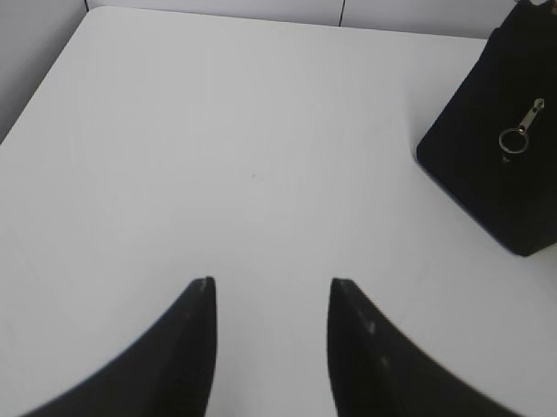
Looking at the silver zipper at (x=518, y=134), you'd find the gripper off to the left in this shot.
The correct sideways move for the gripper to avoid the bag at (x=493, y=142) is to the left.
